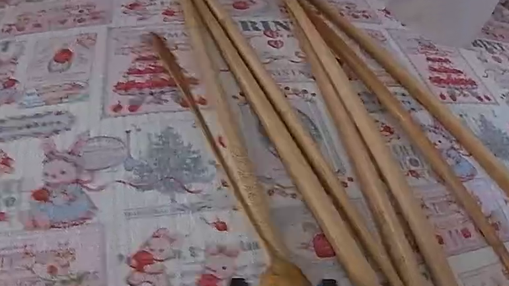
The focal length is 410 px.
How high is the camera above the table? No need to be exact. It's 13 cm up.
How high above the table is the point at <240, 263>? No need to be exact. Its height is 0 cm.
